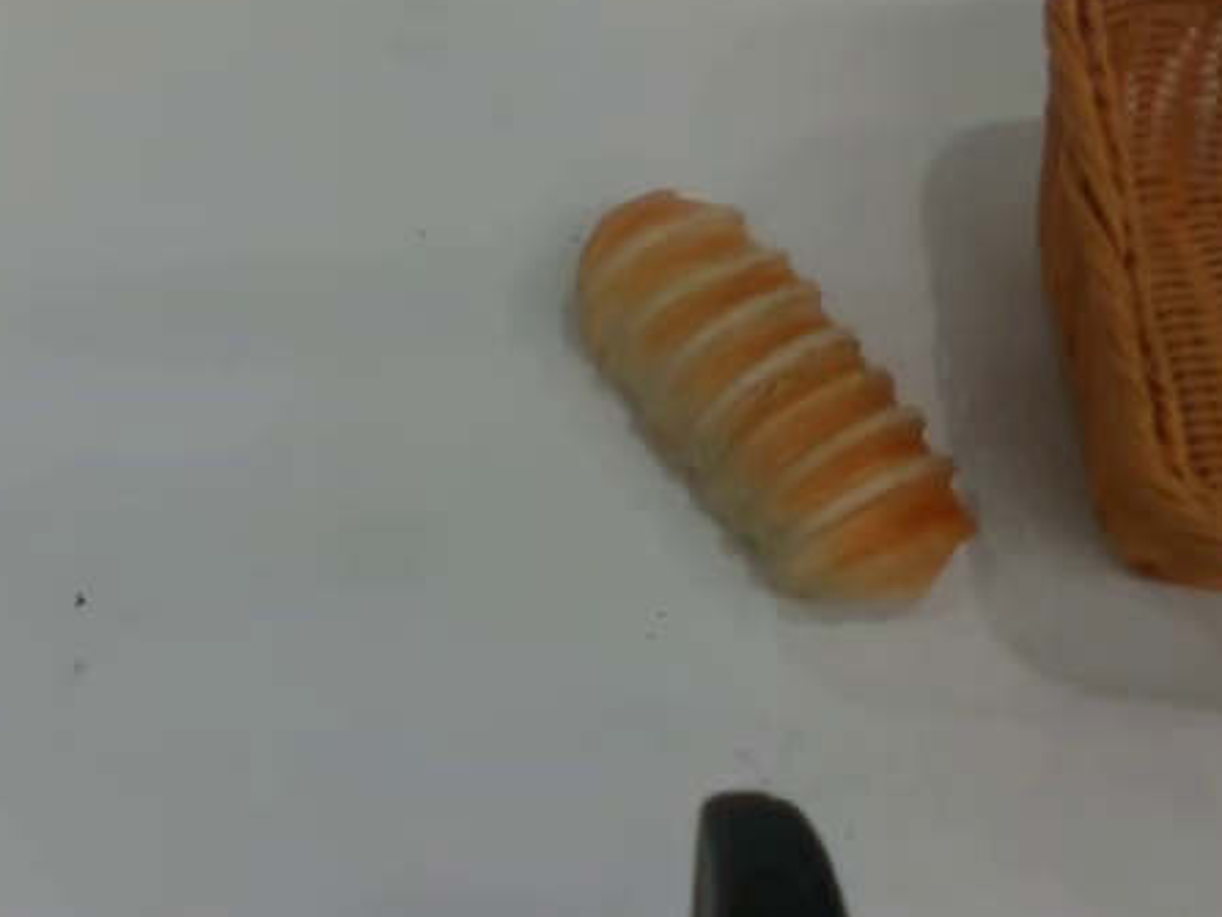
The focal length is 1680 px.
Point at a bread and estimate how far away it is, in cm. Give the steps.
Pixel: (767, 393)
Endpoints: (608, 212), (922, 594)
Apparent size = √((922 − 608)² + (594 − 212)²) = 494 px
True size ≈ 14.7 cm
Depth = focal length × true size / apparent size = 1680 × 14.7 / 494 = 50.0 cm
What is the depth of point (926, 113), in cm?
57.0
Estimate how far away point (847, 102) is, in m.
0.570
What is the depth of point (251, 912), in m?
0.447
